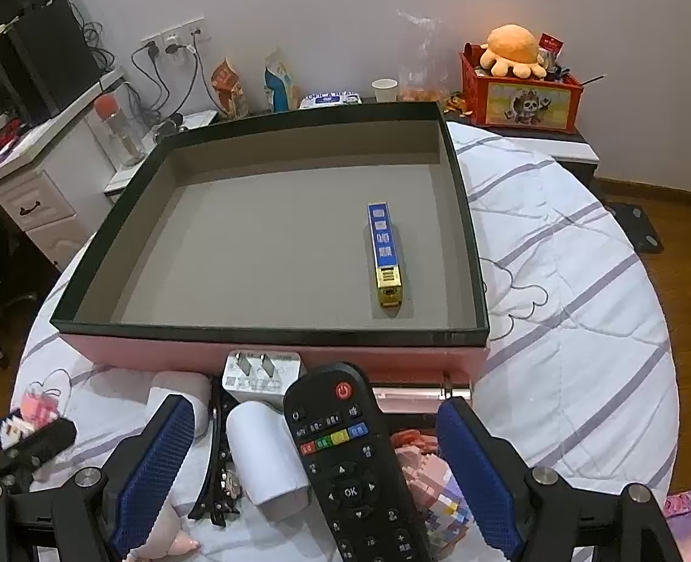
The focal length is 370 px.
> Please tell me the depth of the black comb near [215, 465] as seen from the camera. (in inches)
7.2 inches
> How far into the scene is the black remote near [369, 501], counting from the camera in inches?
5.2 inches
> Please estimate how far the pastel brick model near [433, 489] lies from the red box near [527, 98]. (in inches)
40.3 inches
> From the camera's viewpoint, is the white charger plug near [260, 371] closer in than the desk near [18, 180]?
yes
> the camera and the pastel brick model near [433, 489] more than 7 inches apart?
no
> Please report the distance between the lens and the red box near [527, 98]. (in inches)
33.0 inches
> Compare the white roll near [263, 459] with the spot at pixel [570, 368]: which one is closer to the camera?
the white roll near [263, 459]
> farther from camera: the spot at pixel [593, 540] than the spot at pixel [148, 396]?
no
